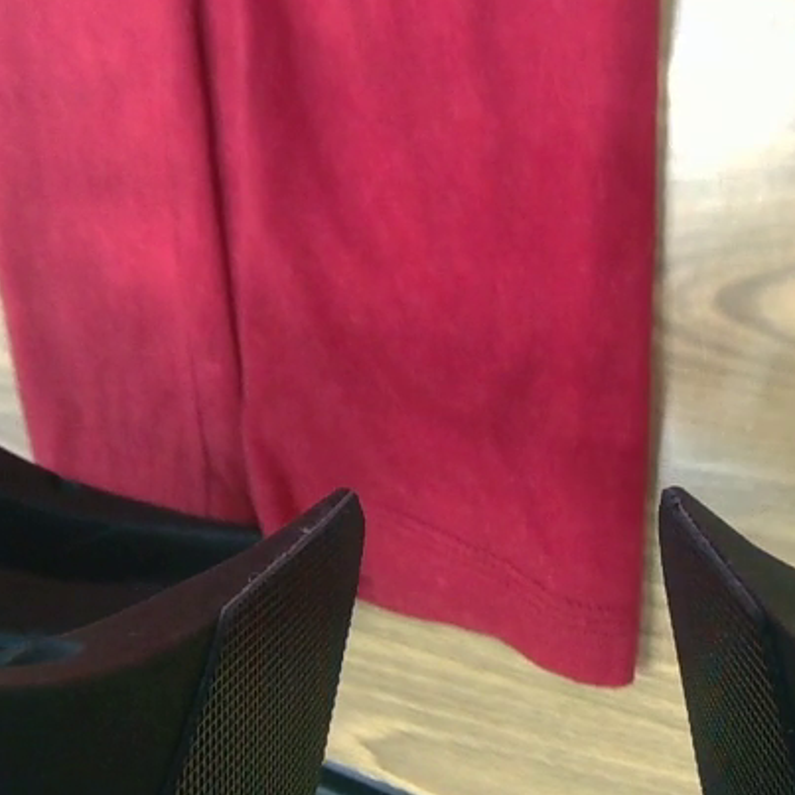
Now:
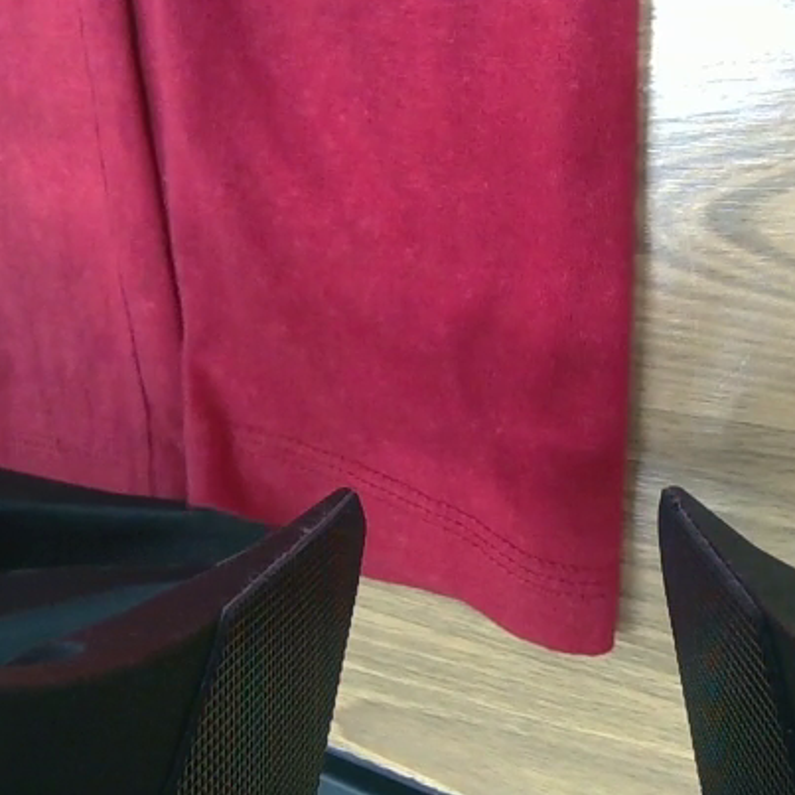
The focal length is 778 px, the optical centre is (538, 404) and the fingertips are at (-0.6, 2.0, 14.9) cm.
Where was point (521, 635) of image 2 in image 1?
[549, 669]
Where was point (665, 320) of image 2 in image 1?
[680, 389]
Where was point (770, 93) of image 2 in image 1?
[769, 201]
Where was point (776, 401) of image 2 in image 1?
[777, 460]
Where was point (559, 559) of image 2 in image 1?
[584, 599]
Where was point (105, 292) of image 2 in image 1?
[173, 356]
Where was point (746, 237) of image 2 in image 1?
[751, 320]
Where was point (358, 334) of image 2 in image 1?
[405, 398]
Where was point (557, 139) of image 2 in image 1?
[586, 234]
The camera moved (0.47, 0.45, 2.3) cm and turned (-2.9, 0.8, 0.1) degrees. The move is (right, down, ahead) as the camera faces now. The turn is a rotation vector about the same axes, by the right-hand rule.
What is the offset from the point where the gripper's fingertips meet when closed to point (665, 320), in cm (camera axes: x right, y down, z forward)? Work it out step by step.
In image 1: (680, 389)
Lens distortion: small
Corrected for the turn = (680, 389) rotated by (2.9, -0.8, -0.1) degrees = (669, 349)
Disparity in y = 349 - 320 = 29 px
Pixels from centre = 349 - 404 = -55 px
Depth = (focal length * move down - pixels from centre * move ahead) / disparity = (778 * 0.45 - (-55) * 2.3) / 29 = (350.1 - (-126.5)) / 29 = 476.6 / 29 = 16.4 cm
Right of the camera = (x - centre x) * depth / focal length = (665 - 538) * 16.4 / 778 = 2.7 cm
Down from the camera = (y - centre y) * depth / focal length = (320 - 404) * 16.4 / 778 = -1.8 cm
Offset = (right, down, depth) - fingertips = (2.7, -1.8, 16.4) - (-0.6, 2.0, 14.9) = (3.3, -3.8, 1.5) cm
Is that point where the fingertips would close? no
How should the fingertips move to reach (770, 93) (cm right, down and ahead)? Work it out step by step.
In image 1: (769, 201)
Lens distortion: small
Corrected for the turn = (769, 201) rotated by (2.9, -0.8, -0.1) degrees = (760, 159)
Disparity in y = 159 - 93 = 66 px
Pixels from centre = 159 - 404 = -245 px
Depth = (focal length * move down - pixels from centre * move ahead) / disparity = (778 * 0.45 - (-245) * 2.3) / 66 = (350.1 - (-563.5)) / 66 = 913.6 / 66 = 13.8 cm
Right of the camera = (x - centre x) * depth / focal length = (770 - 538) * 13.8 / 778 = 4.1 cm
Down from the camera = (y - centre y) * depth / focal length = (93 - 404) * 13.8 / 778 = -5.5 cm
Offset = (right, down, depth) - fingertips = (4.1, -5.5, 13.8) - (-0.6, 2.0, 14.9) = (4.7, -7.5, -1.1) cm
Is that point where the fingertips would close? no
